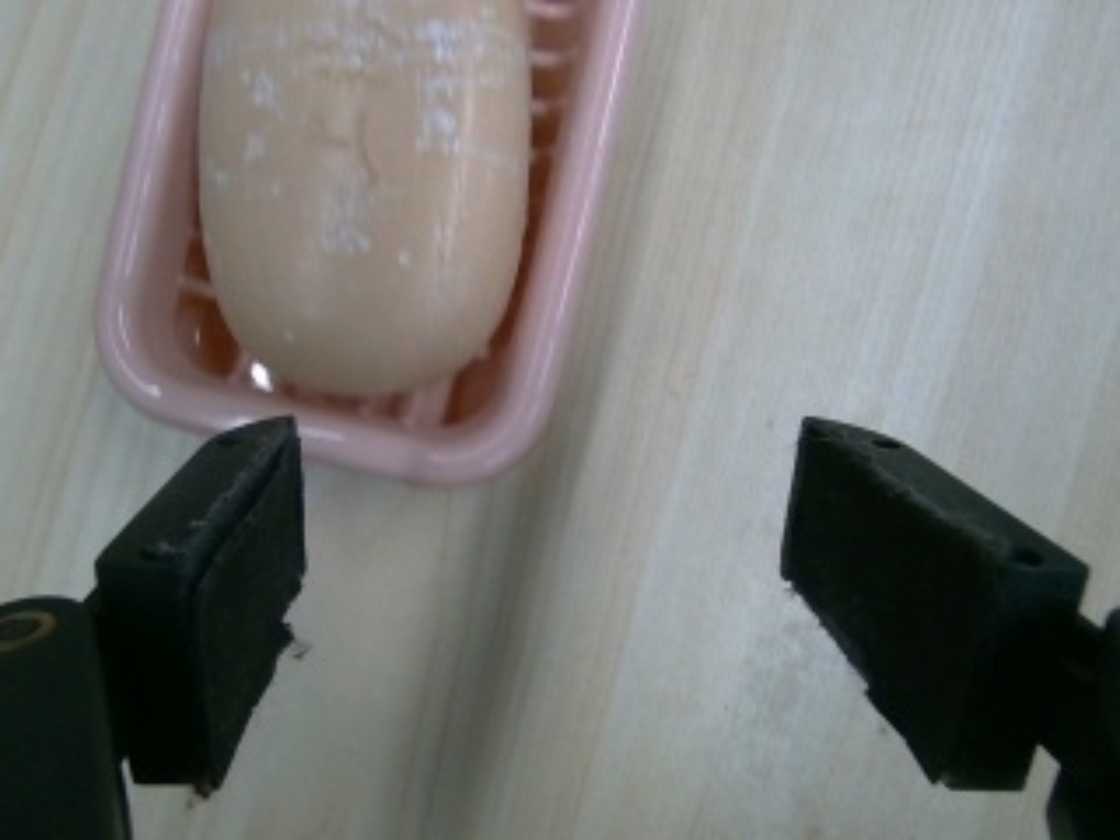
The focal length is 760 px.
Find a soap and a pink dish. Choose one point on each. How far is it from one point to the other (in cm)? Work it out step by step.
Soap: pixel (362, 141), depth ≈ 12.0 cm
Pink dish: pixel (446, 432), depth ≈ 13.4 cm
Offset across the image ≈ 4.8 cm
Depth offset = 13.4 - 12.0 = 1.4 cm
Distance = √(offset across the image² + depth offset²) = √(4.8² + 1.4²) = 5.0 cm
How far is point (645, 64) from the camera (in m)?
0.16
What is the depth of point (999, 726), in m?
0.07
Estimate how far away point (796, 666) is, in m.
0.16
